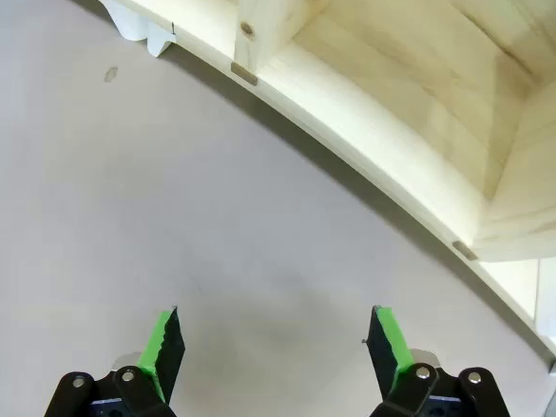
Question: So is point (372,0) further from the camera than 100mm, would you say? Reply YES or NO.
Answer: YES

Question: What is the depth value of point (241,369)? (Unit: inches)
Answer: 9.3

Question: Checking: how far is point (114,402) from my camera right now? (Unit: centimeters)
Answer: 8.2

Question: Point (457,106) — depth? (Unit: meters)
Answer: 0.227

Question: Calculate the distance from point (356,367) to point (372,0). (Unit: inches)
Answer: 11.6

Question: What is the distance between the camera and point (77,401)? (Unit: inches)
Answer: 2.9

